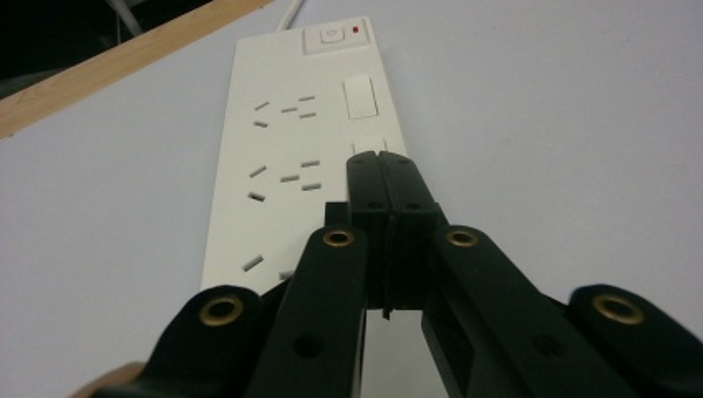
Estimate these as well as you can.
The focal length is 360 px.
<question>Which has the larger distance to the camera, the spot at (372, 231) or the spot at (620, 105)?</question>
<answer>The spot at (620, 105)</answer>
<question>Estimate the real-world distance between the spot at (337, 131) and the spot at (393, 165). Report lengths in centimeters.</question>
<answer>6.8 centimetres</answer>
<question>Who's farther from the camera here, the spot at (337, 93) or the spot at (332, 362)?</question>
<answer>The spot at (337, 93)</answer>
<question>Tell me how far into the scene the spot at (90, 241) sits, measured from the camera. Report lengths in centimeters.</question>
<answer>18.2 centimetres</answer>
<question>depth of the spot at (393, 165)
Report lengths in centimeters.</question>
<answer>10.9 centimetres</answer>
